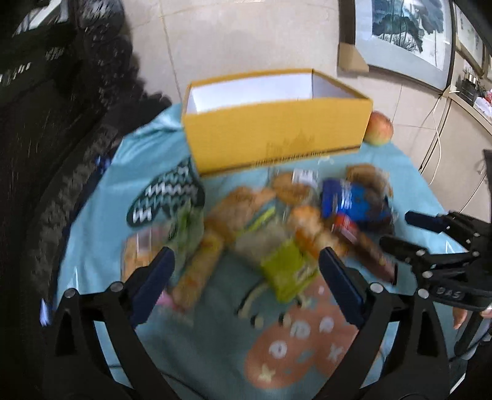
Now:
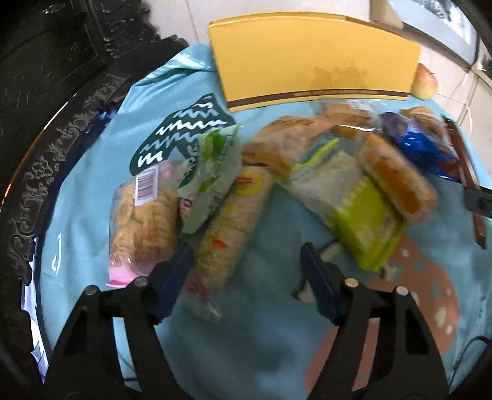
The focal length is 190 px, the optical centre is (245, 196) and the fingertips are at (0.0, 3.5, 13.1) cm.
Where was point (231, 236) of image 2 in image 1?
[198, 277]
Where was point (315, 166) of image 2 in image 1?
[254, 232]
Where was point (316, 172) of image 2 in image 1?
[253, 237]
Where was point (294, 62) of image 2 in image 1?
[250, 140]
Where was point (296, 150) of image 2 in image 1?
[242, 220]
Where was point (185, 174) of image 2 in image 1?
[169, 235]
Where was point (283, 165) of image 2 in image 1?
[231, 232]
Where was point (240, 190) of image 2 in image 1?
[204, 249]
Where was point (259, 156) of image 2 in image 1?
[216, 225]
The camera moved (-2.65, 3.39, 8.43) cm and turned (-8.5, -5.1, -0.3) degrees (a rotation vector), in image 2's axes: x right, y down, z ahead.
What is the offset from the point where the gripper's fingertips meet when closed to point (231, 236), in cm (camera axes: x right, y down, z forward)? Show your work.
Same point in image 1: (198, 277)
Lens distortion: too large to triangulate
Depth ≈ 11.9 cm
Right of the camera = (x − centre x) × depth ÷ focal length = (231 − 245) × 11.9 ÷ 190 = -0.9 cm
Down from the camera = (y − centre y) × depth ÷ focal length = (236 − 196) × 11.9 ÷ 190 = 2.5 cm
From the fingertips = (right, down, depth) − fingertips = (-0.9, 2.5, 11.9) − (0.0, 3.5, 13.1) = (-0.9, -1.0, -1.2) cm
Is that point where the fingertips would close? maybe
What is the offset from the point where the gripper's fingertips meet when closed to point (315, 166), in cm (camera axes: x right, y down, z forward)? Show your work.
Same point in image 1: (254, 232)
Lens distortion: too large to triangulate
Depth ≈ 14.9 cm
Right of the camera ≈ 5.9 cm
Down from the camera ≈ -2.5 cm
From the fingertips = (right, down, depth) − fingertips = (5.9, -2.5, 14.9) − (0.0, 3.5, 13.1) = (5.9, -6.0, 1.8) cm
Is that point where the fingertips would close? no
